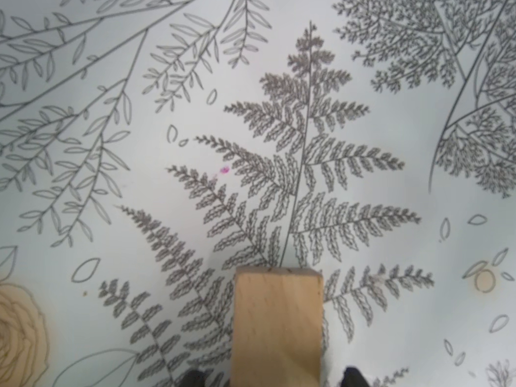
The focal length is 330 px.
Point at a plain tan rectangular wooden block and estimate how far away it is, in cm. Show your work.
Position in the image: (277, 298)
Endpoints: (230, 379), (319, 384)
Apparent span = sqrt((319 - 230)^2 + (384 - 379)^2) = 89 px
Actual span ≈ 2.4 cm
Depth = focal length * actual span / apparent span = 330 * 2.4 / 89 = 8.9 cm
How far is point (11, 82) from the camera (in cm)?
10.0
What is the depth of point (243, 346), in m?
0.088
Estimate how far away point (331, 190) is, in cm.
10.9
